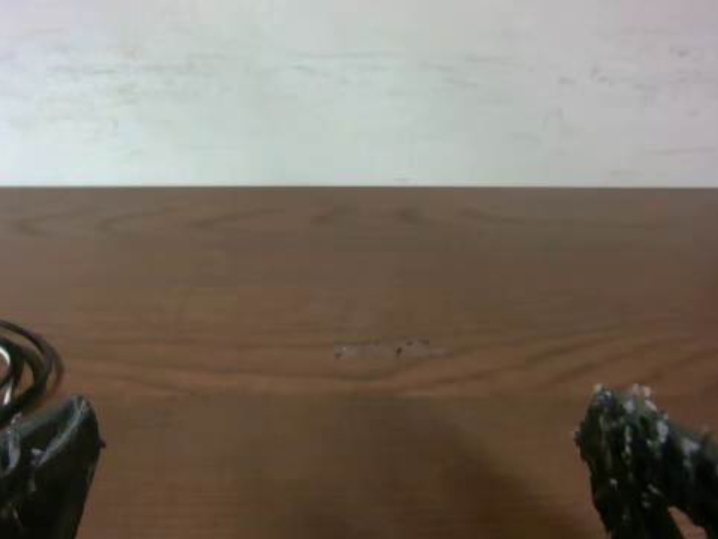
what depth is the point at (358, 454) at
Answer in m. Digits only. 0.29
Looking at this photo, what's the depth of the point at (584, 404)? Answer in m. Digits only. 0.33
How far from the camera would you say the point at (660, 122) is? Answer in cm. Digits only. 60
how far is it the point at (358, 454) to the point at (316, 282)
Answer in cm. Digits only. 18
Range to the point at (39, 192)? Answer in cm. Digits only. 58
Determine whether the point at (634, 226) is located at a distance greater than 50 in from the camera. no
